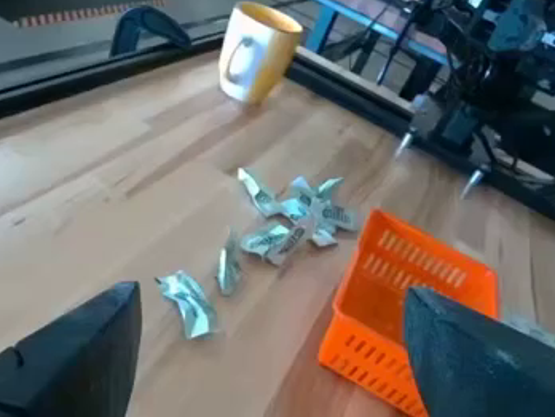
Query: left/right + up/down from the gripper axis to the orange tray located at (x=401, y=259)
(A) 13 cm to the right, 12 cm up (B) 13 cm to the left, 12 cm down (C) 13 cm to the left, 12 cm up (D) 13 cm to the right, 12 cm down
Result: D
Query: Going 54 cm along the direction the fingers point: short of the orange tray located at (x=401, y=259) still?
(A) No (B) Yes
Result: A
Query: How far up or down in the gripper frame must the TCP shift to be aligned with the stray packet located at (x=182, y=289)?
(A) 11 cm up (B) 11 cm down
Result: B
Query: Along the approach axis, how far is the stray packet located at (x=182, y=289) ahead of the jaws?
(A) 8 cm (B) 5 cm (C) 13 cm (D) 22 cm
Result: D
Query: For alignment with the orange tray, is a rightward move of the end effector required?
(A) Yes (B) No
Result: A
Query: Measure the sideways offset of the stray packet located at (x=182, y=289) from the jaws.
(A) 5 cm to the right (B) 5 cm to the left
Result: B
